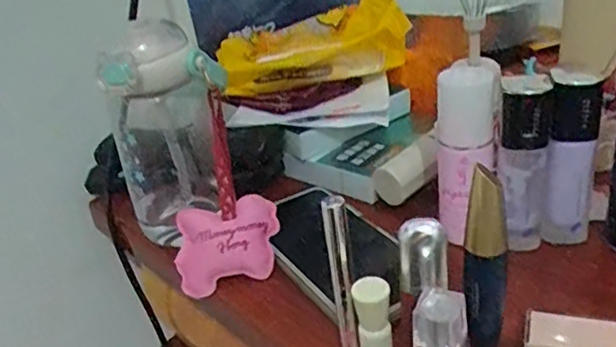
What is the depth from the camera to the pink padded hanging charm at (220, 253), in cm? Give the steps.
Opposite edges: (177, 225), (280, 225)
Actual size across the view ≈ 7.5 cm
Size in the image = 280 − 177 = 103 px
Focal length ≈ 610 px
Depth = focal length × actual size ÷ size in the image = 610 × 7.5 ÷ 103 = 44.4 cm
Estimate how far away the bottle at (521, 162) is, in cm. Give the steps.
Opposite edges: (527, 74), (517, 251)
Actual size across the view ≈ 12.0 cm
Size in the image = √((527 − 517)² + (251 − 74)²) = 177 px
Depth = focal length × actual size ÷ size in the image = 610 × 12.0 ÷ 177 = 41.4 cm
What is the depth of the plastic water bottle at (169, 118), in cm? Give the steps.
Opposite edges: (121, 37), (179, 246)
Actual size across the view ≈ 16.6 cm
Size in the image = √((179 − 121)² + (246 − 37)²) = 217 px
Depth = focal length × actual size ÷ size in the image = 610 × 16.6 ÷ 217 = 46.7 cm
